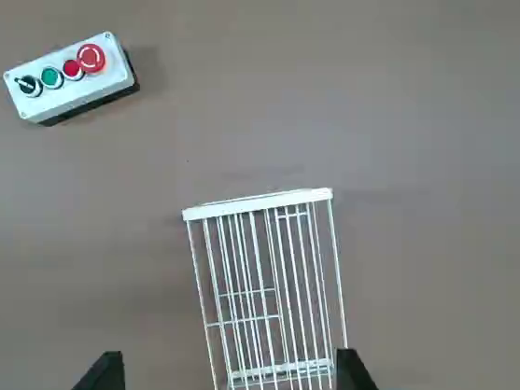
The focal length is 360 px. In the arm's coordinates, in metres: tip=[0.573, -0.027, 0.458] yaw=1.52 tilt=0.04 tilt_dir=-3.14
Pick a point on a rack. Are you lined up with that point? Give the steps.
Rack: pixel (265, 316)
Spot straight below the gripper: (249, 237)
Gap right in the image ≈ 0.024 m
Gap up in the image ≈ -0.109 m
Image right, in the arm's axes = (cos(yaw), sin(yaw)) = (cos(1.52), sin(1.52)) = (0.051, 0.999)
Image up, in the arm's axes = (-sin(yaw), cos(yaw)) = (-0.999, 0.051)
Move = gap right × image right + gap up × image up = 0.024 × (0.051, 0.999) + (-0.109) × (-0.999, 0.051) = (0.110, 0.018) m
New position = tip + move = (0.573, -0.027) + (0.110, 0.018) = (0.683, -0.009) m
Length of the move = √(0.110² + 0.018²) = 0.111 m
Lined up (within 0.02 m)? 0.111 ≥ 0.02, so no
